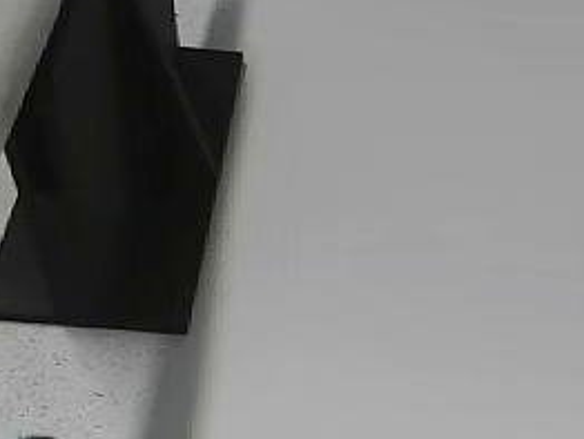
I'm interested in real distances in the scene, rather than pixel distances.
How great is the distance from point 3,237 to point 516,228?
204 millimetres

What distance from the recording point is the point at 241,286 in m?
0.426

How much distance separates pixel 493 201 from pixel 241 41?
0.482 feet

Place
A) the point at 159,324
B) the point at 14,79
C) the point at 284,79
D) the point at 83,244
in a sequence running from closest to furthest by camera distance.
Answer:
the point at 14,79 < the point at 83,244 < the point at 159,324 < the point at 284,79

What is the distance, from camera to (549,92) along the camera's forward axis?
0.497 meters

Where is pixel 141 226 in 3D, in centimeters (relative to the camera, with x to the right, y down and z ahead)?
(-5.9, 0.3, 43.6)

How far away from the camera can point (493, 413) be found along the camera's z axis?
38.7cm

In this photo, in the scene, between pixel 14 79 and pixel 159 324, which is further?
pixel 159 324

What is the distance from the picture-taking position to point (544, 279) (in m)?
0.427

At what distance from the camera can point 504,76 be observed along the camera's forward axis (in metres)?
0.504

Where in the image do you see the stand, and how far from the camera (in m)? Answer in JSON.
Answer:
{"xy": [119, 132], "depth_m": 0.401}

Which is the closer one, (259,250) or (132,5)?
(132,5)

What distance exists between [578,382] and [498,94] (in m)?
0.155

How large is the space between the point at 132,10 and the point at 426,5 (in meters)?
0.189

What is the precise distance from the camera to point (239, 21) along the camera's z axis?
53.0cm

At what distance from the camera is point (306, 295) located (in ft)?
1.390

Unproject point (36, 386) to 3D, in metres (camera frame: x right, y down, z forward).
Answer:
(-0.091, 0.060, 0.398)

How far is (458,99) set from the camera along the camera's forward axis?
0.495 m
